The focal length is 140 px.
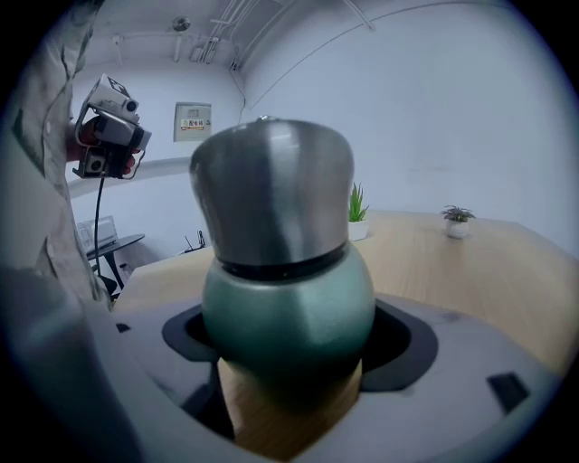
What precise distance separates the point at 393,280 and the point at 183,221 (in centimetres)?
196.3

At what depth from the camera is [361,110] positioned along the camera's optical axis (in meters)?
0.632

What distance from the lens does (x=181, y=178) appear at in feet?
4.422

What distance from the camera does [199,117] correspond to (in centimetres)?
126.0

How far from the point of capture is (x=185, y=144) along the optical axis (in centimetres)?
123.8

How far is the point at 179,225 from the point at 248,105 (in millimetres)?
1858

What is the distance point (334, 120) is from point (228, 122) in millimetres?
1528

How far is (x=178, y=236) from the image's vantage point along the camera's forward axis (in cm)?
142.2

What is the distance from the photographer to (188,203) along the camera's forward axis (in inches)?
57.15

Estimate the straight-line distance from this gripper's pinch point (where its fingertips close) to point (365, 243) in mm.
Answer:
254

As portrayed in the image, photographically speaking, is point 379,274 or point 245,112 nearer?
point 379,274

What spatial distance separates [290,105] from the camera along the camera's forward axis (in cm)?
99.8

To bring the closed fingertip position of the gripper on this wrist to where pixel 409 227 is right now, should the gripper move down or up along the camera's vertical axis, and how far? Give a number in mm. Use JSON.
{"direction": "up", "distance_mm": 59}

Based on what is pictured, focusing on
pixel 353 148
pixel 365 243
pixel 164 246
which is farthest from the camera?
pixel 164 246

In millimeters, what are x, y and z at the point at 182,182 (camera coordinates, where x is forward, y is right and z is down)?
(1362, -1326, -575)

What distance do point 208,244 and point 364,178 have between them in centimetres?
185.5

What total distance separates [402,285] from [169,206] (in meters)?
2.016

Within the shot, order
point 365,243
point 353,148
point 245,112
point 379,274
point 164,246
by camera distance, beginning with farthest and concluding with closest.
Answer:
point 245,112, point 164,246, point 353,148, point 365,243, point 379,274

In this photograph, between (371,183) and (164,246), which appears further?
(164,246)

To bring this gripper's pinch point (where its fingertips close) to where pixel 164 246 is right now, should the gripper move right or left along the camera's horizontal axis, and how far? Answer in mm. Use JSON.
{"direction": "left", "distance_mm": 1553}

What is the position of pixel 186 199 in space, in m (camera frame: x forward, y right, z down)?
(1.429, -1.284, -0.369)

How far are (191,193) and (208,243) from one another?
2.216 feet

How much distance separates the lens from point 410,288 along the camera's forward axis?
130 millimetres

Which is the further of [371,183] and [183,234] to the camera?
[183,234]

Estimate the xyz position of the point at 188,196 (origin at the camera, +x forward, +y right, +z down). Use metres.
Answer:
(1.439, -1.267, -0.404)

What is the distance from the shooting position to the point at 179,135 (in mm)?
1166

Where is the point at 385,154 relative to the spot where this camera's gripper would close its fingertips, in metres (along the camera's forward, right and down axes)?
(0.519, 0.543, -0.478)
